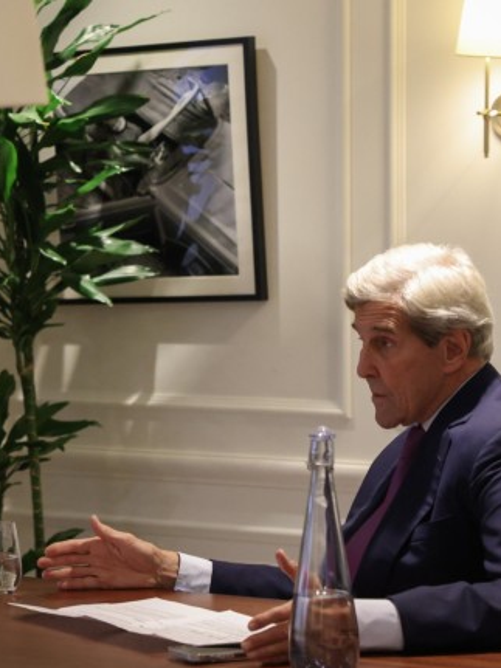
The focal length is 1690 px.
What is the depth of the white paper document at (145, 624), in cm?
264.5
